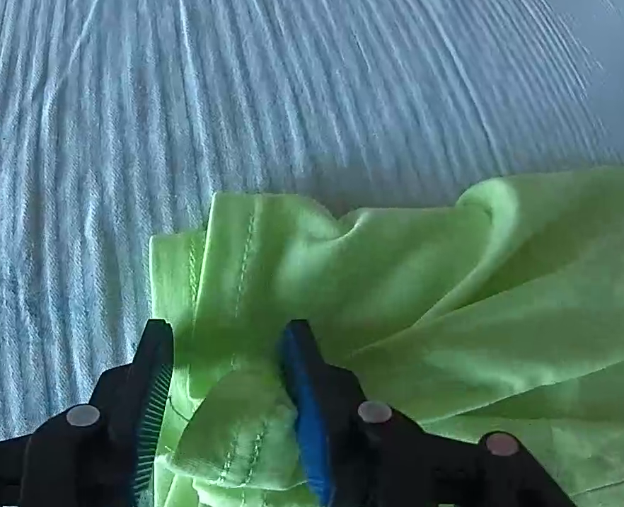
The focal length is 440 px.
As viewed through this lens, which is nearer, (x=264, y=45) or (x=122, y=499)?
(x=122, y=499)

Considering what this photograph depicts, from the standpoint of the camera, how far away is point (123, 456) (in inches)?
2.70

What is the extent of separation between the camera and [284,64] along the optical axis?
0.559ft

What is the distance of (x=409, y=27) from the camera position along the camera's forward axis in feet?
0.64

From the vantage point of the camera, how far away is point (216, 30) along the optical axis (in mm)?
169

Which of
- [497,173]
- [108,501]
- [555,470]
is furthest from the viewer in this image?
[497,173]

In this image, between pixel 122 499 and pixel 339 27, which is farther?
pixel 339 27

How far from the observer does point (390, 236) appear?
0.469 ft

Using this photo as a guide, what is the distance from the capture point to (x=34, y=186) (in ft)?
0.43

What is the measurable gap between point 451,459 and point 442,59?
0.18 meters

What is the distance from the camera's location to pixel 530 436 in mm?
142

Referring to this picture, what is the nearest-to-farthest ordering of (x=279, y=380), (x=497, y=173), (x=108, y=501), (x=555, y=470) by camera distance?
(x=108, y=501)
(x=279, y=380)
(x=555, y=470)
(x=497, y=173)

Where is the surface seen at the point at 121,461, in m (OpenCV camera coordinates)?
(-0.033, 0.039, 0.068)

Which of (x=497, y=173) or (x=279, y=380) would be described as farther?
(x=497, y=173)

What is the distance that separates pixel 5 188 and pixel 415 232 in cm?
14.9

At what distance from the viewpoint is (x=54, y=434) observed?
2.55 inches

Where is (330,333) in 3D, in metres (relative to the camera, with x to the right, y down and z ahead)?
(0.006, 0.025, 0.134)

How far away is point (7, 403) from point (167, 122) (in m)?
0.12

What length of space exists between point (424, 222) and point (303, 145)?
0.174 ft

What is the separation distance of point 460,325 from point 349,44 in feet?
0.42

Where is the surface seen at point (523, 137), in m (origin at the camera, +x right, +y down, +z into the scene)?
(0.107, -0.053, 0.191)

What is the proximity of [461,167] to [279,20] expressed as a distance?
0.339ft

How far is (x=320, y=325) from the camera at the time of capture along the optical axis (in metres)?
0.13
